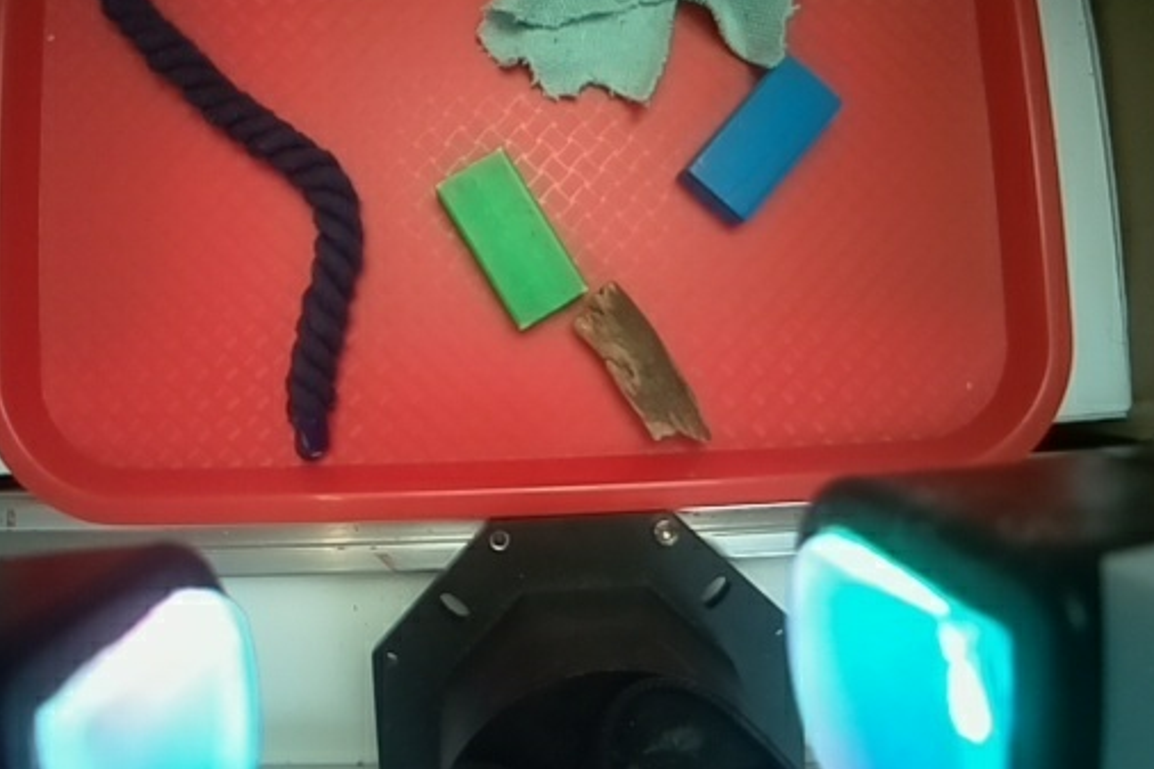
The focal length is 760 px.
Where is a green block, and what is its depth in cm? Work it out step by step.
Position in the image: (502, 222)
Endpoints: (467, 166), (555, 311)
Span in the image = √((555 − 467)² + (311 − 166)²) = 170 px
True span ≈ 6.4 cm
Distance from the camera = focal length × true span / span in the image = 760 × 6.4 / 170 = 28.6 cm
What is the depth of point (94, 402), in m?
0.289
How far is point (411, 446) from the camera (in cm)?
28.9
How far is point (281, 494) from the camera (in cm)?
27.5
